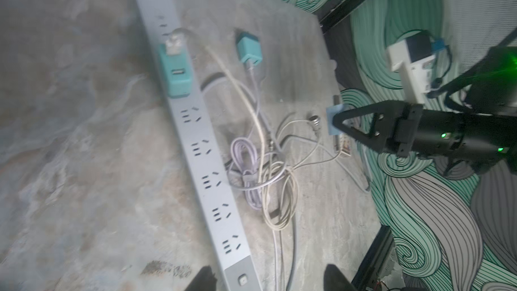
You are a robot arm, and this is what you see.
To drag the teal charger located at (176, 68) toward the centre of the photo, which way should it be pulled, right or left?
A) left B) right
B

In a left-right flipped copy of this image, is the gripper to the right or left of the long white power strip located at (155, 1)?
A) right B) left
B

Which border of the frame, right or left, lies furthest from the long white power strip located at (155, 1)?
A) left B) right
B

